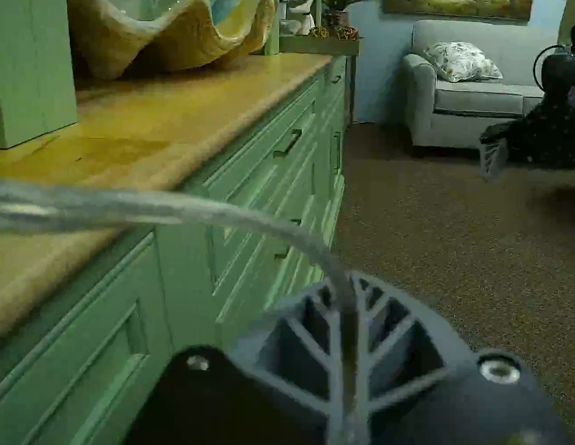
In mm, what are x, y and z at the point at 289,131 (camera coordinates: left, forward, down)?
(-1, 860, -179)

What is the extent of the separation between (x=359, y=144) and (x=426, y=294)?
5.696ft

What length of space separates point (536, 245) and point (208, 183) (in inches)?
66.62

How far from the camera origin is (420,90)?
2.605 metres

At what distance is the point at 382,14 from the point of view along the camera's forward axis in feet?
10.093

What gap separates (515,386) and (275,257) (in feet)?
2.535

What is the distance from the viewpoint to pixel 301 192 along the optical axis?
1.047 meters

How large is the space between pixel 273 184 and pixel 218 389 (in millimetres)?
695

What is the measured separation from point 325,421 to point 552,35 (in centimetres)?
373.1

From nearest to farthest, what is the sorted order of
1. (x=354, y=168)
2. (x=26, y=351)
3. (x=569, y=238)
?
(x=26, y=351), (x=569, y=238), (x=354, y=168)

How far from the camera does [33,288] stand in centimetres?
20.0

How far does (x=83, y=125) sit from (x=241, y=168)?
0.201 m

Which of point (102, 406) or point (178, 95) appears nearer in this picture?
point (102, 406)

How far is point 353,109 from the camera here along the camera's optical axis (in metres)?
3.429

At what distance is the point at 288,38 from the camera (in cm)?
130.5

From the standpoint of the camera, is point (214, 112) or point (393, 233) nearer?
point (214, 112)

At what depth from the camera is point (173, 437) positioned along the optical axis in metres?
0.069

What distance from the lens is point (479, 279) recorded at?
1.510 metres

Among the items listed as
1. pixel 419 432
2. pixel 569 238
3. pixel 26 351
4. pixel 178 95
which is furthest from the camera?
pixel 569 238

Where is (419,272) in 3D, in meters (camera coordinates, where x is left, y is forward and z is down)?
(-0.483, 1.573, 0.197)

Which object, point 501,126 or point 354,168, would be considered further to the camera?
point 354,168

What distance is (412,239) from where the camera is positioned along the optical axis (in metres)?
1.785

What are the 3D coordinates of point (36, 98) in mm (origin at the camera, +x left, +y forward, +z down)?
(235, 389, -109)
